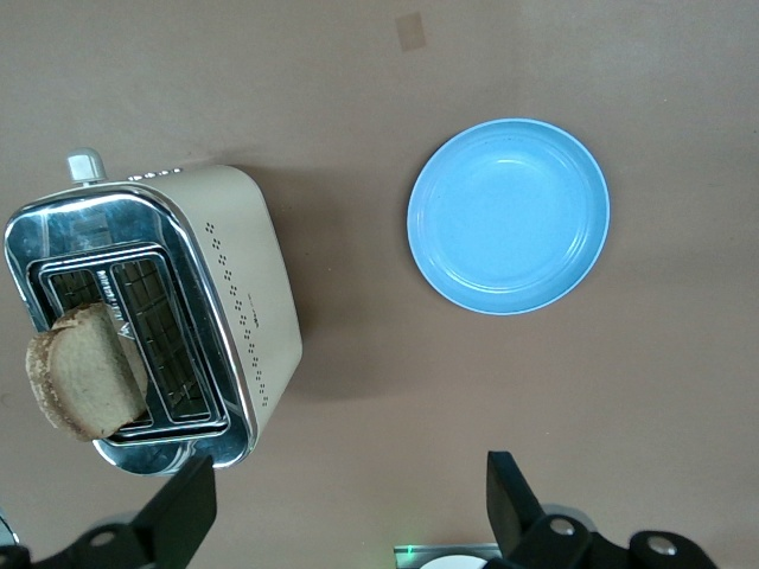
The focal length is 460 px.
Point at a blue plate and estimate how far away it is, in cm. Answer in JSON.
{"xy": [509, 216], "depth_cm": 47.2}
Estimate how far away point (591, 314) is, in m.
0.510
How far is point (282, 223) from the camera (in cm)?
50.2
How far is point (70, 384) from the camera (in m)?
0.332
